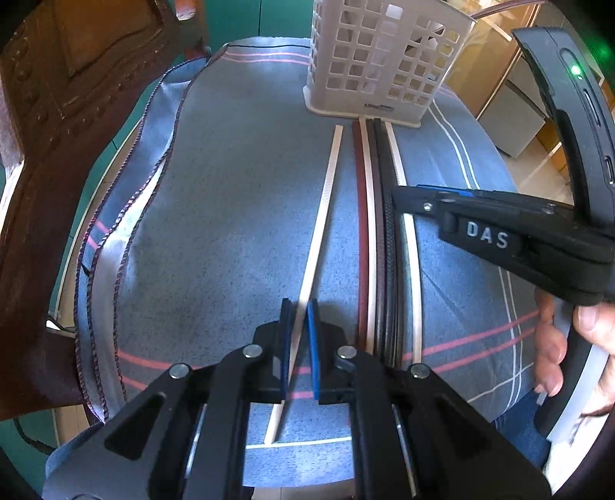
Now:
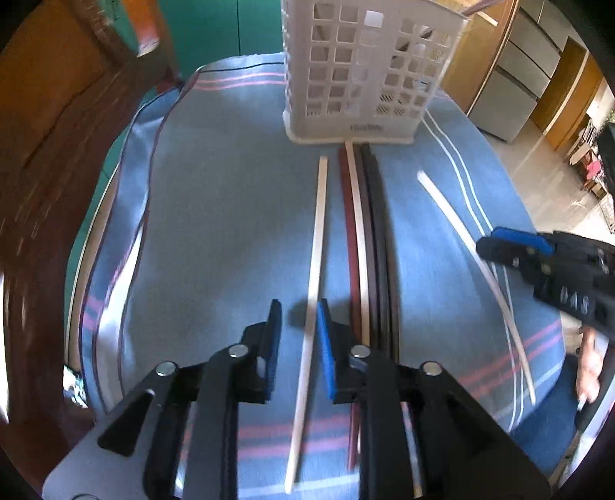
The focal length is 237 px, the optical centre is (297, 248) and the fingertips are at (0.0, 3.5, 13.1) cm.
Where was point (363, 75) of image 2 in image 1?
[380, 59]
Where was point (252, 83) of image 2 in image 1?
[277, 60]
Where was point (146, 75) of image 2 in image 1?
[183, 39]
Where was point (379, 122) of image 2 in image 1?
[391, 104]
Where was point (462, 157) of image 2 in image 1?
[464, 144]
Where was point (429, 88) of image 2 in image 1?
[437, 78]
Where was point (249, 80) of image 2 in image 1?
[274, 57]
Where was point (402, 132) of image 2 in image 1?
[410, 116]
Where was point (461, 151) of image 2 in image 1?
[464, 140]
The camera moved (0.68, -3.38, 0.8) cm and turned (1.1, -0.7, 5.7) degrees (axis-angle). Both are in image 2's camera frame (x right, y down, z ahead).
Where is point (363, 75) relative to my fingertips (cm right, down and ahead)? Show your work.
In image 1: (380, 59)
Lens distortion: too large to triangulate
Depth by eye ≈ 13.9 cm
Right of the camera ≈ 5.0 cm
Down from the camera ≈ -13.2 cm
Offset = (right, down, depth) − fingertips = (5.0, -13.2, 13.9) − (0.0, 3.5, 13.1) = (5.0, -16.7, 0.8) cm
If I closed now, would that point be between the fingertips? no
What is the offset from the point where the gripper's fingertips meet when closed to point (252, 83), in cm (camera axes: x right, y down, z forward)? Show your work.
In image 1: (277, 60)
Lens distortion: too large to triangulate
Depth by eye ≈ 21.8 cm
Right of the camera ≈ -5.1 cm
Down from the camera ≈ -18.8 cm
Offset = (right, down, depth) − fingertips = (-5.1, -18.8, 21.8) − (0.0, 3.5, 13.1) = (-5.1, -22.3, 8.7) cm
If I closed now, would that point be between the fingertips? no
